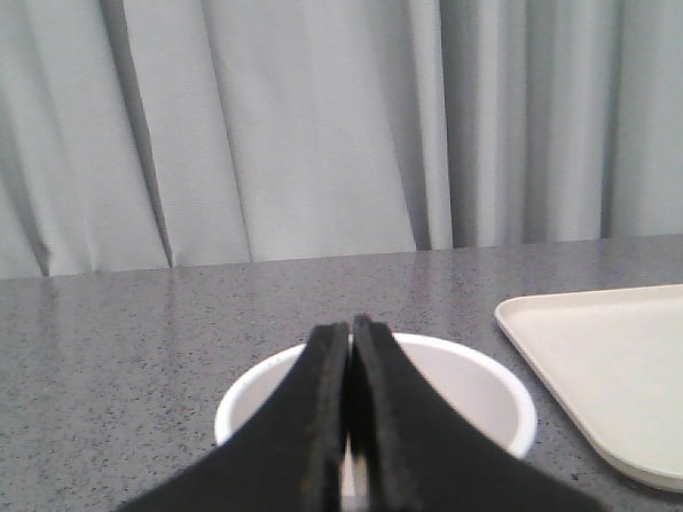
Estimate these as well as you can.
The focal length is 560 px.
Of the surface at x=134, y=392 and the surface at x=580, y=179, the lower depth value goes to the surface at x=134, y=392.
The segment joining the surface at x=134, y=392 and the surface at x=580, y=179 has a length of 51cm.
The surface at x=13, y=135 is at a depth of 61cm.
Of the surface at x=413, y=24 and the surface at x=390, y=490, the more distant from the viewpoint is the surface at x=413, y=24.
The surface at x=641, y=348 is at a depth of 38cm.
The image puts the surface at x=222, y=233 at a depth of 64cm.
